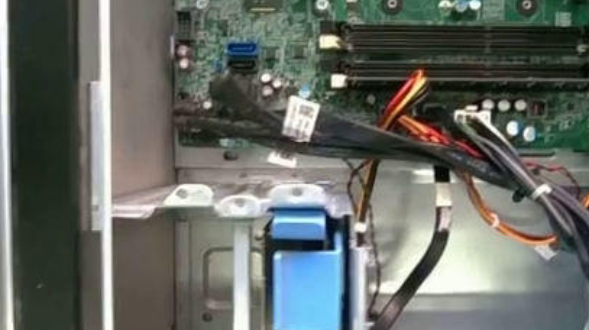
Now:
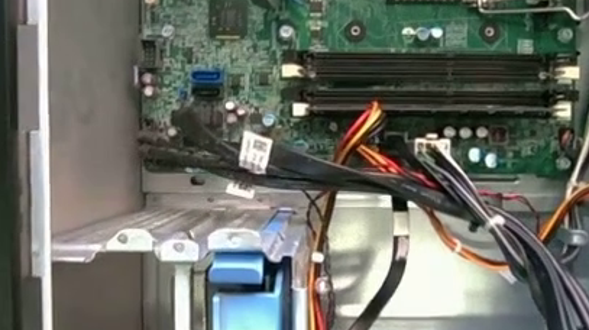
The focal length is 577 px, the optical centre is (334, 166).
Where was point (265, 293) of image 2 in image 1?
[325, 250]
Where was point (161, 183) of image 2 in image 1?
[193, 157]
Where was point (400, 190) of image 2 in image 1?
[446, 158]
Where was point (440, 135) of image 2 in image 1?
[479, 107]
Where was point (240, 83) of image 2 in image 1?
[276, 56]
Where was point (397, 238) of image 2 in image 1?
[439, 209]
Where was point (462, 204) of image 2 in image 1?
[507, 174]
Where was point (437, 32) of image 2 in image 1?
[475, 4]
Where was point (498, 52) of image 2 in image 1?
[536, 25]
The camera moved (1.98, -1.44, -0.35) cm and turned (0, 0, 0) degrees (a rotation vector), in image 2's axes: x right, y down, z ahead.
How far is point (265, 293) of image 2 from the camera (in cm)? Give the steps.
Match in image 1: (325, 250)
Lens distortion: small
With the camera's turn undone = (325, 250) rotated by (0, 0, 0) degrees = (325, 250)
Disparity in x = 325 - 265 = 60 px
Pixels from centre = 325 - 334 = -9 px
Depth = (focal length × move right - pixels from centre × move ahead) / disparity = (577 × 1.98 - (-9) × (-0.35)) / 60 = (1142.46 - 3.15) / 60 = 1139.31 / 60 = 19.0 cm
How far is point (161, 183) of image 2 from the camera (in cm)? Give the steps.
Match in image 1: (193, 157)
Lens distortion: small
With the camera's turn undone = (193, 157) rotated by (0, 0, 0) degrees = (193, 157)
Disparity in x = 193 - 161 = 32 px
Pixels from centre = 193 - 334 = -141 px
Depth = (focal length × move right - pixels from centre × move ahead) / disparity = (577 × 1.98 - (-141) × (-0.35)) / 32 = (1142.46 - 49.35) / 32 = 1093.11 / 32 = 34.2 cm
